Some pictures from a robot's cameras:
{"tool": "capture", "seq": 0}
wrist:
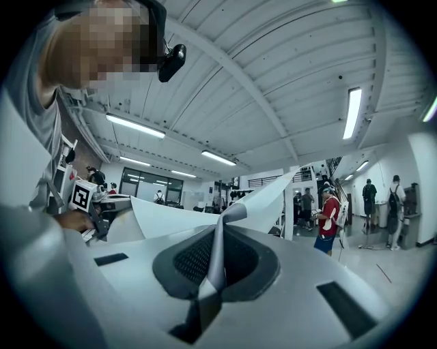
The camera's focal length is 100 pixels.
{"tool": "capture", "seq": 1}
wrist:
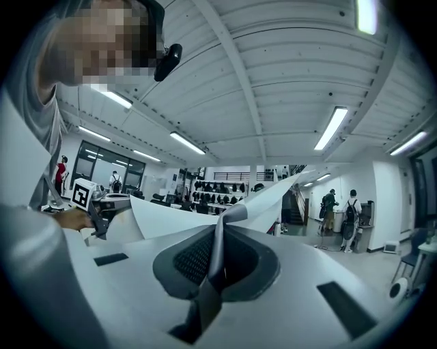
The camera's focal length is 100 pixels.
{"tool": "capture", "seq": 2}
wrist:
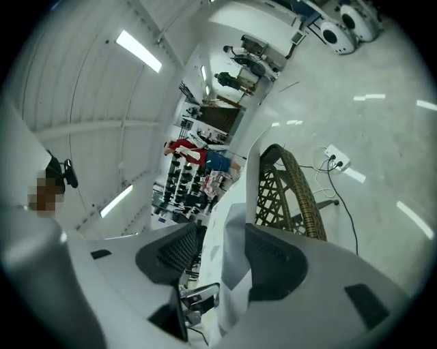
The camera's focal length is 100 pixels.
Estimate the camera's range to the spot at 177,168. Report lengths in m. 3.35
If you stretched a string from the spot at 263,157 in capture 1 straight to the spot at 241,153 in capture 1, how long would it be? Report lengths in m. 0.78
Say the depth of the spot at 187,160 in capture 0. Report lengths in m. 4.15
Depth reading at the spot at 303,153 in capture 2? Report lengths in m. 0.91
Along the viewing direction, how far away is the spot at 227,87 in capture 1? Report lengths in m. 1.33
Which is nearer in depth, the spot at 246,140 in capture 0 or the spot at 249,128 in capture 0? spot at 249,128 in capture 0
